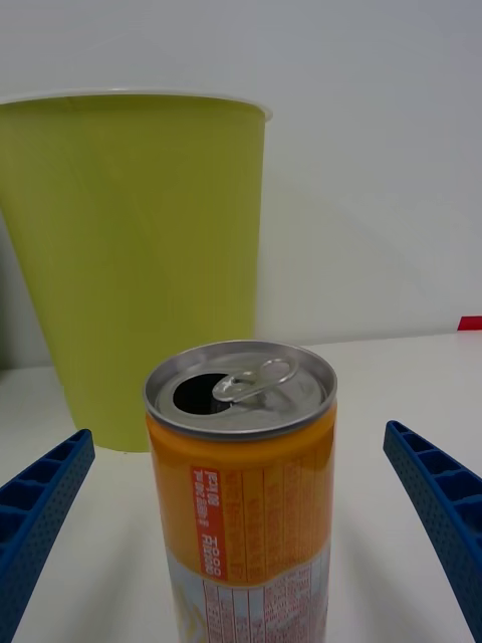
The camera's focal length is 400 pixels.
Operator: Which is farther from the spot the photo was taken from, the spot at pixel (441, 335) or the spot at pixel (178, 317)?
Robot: spot at pixel (441, 335)
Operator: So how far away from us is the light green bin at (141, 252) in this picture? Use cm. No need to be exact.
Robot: 23
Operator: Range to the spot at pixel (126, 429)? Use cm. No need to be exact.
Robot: 28
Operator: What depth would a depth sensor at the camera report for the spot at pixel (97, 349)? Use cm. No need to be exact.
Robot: 26
